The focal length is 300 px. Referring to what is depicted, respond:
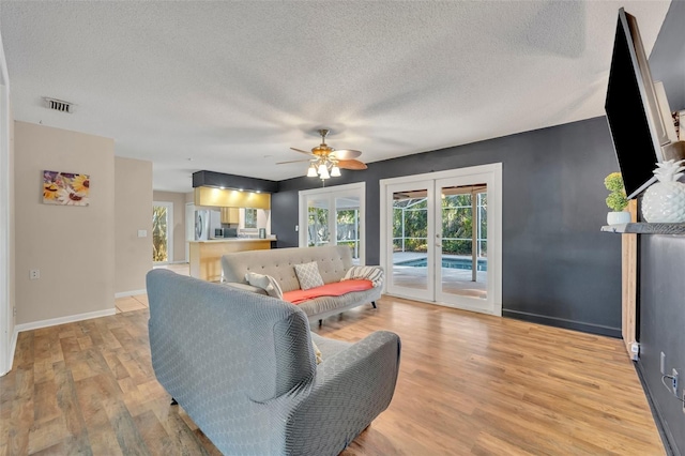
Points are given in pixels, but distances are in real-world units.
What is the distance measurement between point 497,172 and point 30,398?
5.09 meters

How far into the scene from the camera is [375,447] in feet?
5.27

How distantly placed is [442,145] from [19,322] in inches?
226

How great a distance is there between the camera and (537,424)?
1.79 m

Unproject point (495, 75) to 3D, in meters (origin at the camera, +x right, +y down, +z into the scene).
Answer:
(1.24, -1.24, 2.40)

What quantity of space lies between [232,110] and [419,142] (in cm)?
255

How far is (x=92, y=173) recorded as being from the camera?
152 inches

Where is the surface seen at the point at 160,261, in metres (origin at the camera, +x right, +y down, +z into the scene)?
(-5.59, 1.03, 9.05)

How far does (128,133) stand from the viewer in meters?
3.76

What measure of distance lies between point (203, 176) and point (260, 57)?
4.68 meters

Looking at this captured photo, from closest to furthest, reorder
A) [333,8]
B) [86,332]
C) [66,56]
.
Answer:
[333,8] < [66,56] < [86,332]

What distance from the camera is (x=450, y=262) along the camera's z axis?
4.59 m

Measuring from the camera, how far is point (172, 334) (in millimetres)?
1739

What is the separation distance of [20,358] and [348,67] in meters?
3.81

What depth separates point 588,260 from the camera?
335 cm

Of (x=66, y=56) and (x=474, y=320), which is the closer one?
(x=66, y=56)

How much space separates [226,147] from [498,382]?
4.37 meters

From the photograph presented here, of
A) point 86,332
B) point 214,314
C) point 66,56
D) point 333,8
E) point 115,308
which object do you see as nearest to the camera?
point 214,314

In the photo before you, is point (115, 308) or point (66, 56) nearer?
point (66, 56)

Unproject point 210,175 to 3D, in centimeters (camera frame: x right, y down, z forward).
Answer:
(-281, -113, 627)

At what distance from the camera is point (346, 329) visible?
11.4ft

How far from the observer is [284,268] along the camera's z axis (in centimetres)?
374
